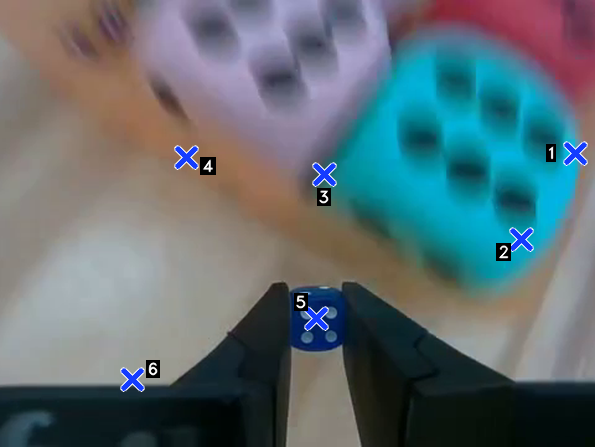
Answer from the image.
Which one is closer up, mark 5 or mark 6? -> Mark 5.
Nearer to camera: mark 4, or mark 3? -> That's mark 3.
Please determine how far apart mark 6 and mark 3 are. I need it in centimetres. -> It comes to 12.3 cm.
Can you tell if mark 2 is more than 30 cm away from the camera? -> Nope
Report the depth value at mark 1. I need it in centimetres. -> Mark 1 sits about 14.6 cm away.
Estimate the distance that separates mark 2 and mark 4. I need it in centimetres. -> It's about 15.1 cm.
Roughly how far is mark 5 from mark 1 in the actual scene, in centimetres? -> Close to 11.5 cm.
